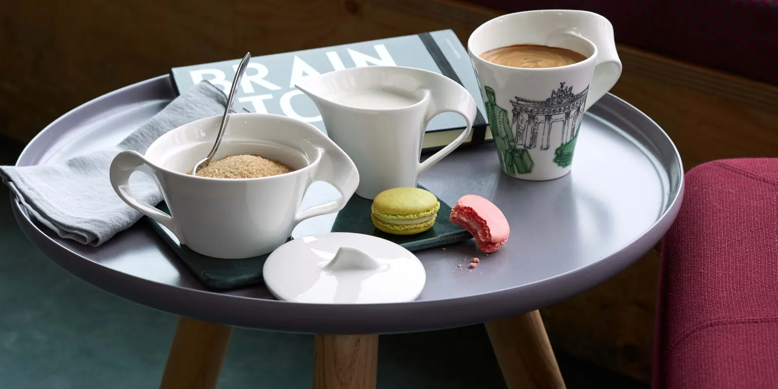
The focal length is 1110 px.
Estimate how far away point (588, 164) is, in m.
0.814
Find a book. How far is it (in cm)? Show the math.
Pixel: (313, 62)
Edge pixels: (170, 74), (476, 81)
Size in the image = sqrt((476 - 170)^2 + (81 - 74)^2) = 306 px
Actual size: about 24.2 cm
Depth = focal length * actual size / size in the image = 1110 * 24.2 / 306 = 87.8 cm
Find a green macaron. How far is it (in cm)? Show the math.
Pixel: (404, 211)
Edge pixels: (371, 213), (439, 208)
Size in the image = sqrt((439 - 371)^2 + (213 - 208)^2) = 68 px
Actual size: about 4.3 cm
Depth = focal length * actual size / size in the image = 1110 * 4.3 / 68 = 70.2 cm
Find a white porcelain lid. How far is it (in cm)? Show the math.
Pixel: (343, 270)
Edge pixels: (264, 268), (426, 273)
Size in the image = sqrt((426 - 264)^2 + (273 - 268)^2) = 162 px
Actual size: about 9.4 cm
Depth = focal length * actual size / size in the image = 1110 * 9.4 / 162 = 64.4 cm
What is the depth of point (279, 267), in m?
0.647
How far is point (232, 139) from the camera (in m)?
0.702
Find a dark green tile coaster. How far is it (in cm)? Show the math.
Pixel: (340, 225)
Edge pixels: (184, 262), (464, 229)
Size in the image = sqrt((464 - 184)^2 + (262 - 229)^2) = 282 px
Actual size: about 17.4 cm
Depth = focal length * actual size / size in the image = 1110 * 17.4 / 282 = 68.5 cm
